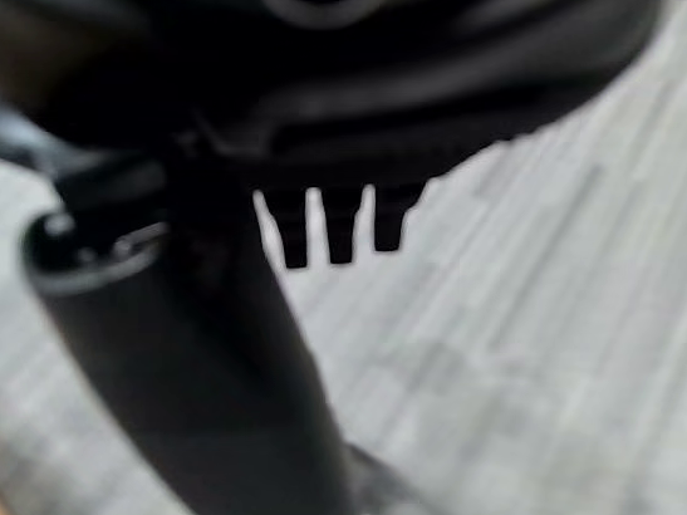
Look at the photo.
What distance is there between the surface at (305, 10) and the surface at (227, 491)?
=> 86 mm
What distance separates the surface at (102, 28) from the camera?
=> 47 mm
In terms of distance from the camera, does the surface at (45, 204) exceed the surface at (227, 491)? Yes or no?
=> yes
